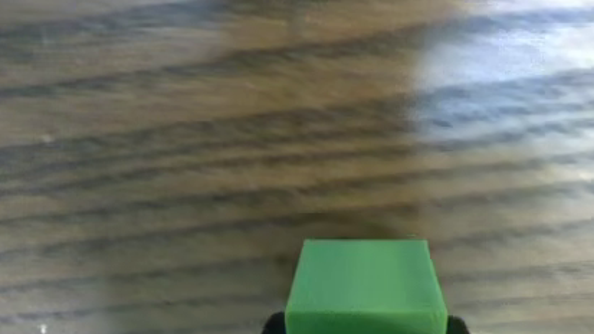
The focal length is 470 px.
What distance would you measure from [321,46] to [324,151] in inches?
0.80

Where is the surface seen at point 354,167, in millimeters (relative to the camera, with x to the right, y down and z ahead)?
(12, 0, 96)

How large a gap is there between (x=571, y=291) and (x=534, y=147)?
38 millimetres

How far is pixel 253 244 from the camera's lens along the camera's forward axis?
0.340ft

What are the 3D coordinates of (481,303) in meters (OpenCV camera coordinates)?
(0.043, 0.032, 0.103)

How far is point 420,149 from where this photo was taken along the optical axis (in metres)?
0.094

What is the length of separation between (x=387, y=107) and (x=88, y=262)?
0.073m

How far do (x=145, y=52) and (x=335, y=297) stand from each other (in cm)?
5.7

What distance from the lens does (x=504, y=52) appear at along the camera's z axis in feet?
0.285

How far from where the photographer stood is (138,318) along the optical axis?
0.112 m

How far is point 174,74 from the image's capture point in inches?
3.71

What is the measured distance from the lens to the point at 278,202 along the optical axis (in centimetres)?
10.0

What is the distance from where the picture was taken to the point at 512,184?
0.094 meters

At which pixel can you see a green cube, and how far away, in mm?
[364,328], 79 mm

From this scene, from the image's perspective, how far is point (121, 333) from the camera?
11.4cm
